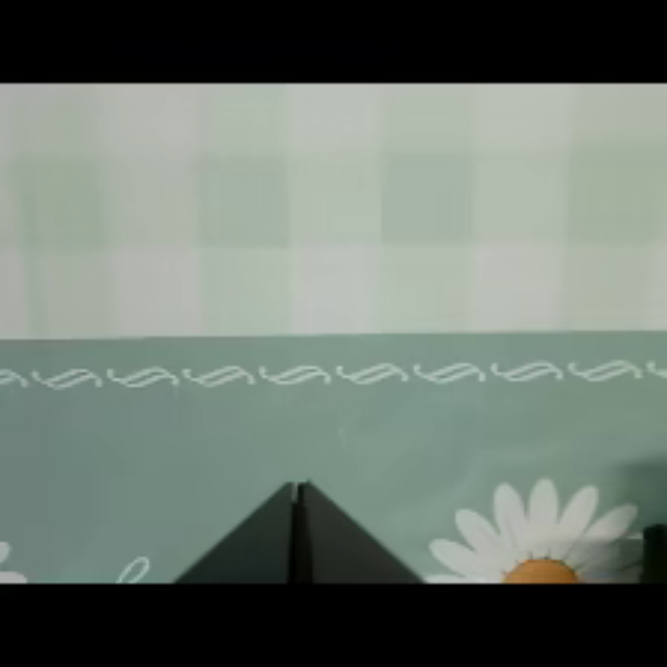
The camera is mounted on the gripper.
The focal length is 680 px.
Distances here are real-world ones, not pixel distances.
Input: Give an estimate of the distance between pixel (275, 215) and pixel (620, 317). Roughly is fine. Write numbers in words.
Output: one hundred sixty-eight millimetres
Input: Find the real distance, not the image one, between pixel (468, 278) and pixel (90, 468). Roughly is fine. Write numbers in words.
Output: two hundred seven millimetres
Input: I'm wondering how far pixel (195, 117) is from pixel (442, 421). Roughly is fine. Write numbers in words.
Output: one hundred eighty-three millimetres
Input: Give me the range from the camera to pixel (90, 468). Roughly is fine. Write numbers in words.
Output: three hundred forty-four millimetres
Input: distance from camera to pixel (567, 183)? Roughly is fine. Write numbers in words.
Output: three hundred five millimetres
